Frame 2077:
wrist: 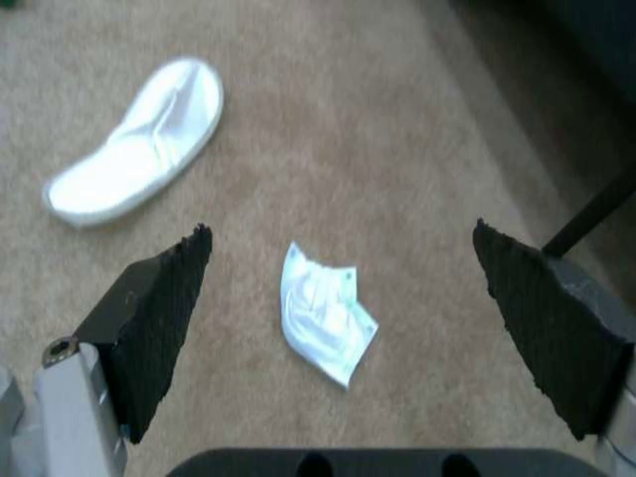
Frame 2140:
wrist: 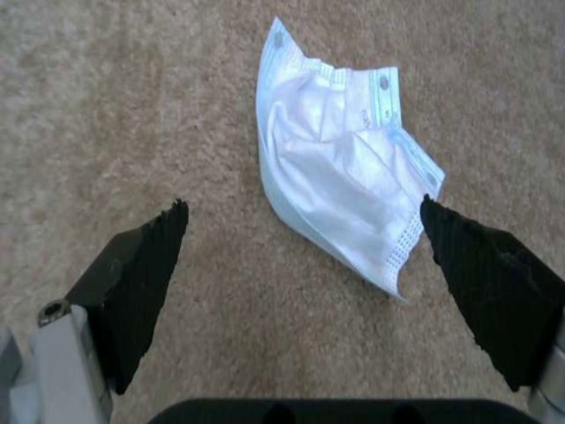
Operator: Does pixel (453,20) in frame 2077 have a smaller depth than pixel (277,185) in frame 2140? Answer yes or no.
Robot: no
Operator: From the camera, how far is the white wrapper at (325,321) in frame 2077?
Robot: 35.5 centimetres
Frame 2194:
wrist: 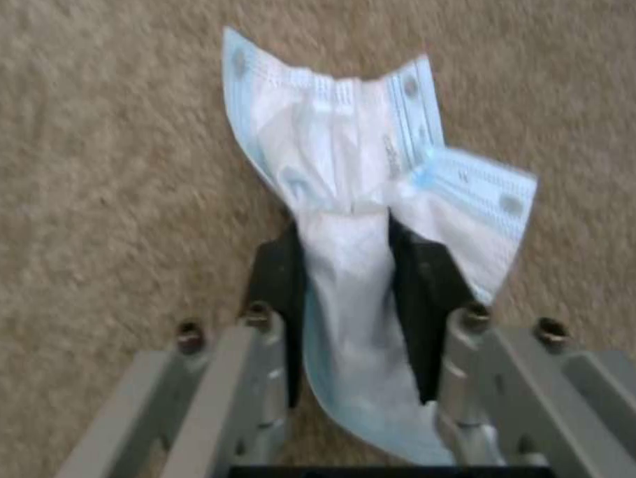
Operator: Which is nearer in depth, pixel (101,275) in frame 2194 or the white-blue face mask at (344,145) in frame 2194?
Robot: pixel (101,275) in frame 2194
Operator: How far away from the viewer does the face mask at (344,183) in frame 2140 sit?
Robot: 14.4 centimetres
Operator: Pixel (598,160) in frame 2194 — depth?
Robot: 16.5 centimetres
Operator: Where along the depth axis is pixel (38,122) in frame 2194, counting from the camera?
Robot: 11.5 centimetres
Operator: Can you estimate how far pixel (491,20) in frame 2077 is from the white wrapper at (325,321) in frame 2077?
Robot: 95.1 centimetres
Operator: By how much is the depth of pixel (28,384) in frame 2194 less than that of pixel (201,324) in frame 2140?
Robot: 3.8 centimetres
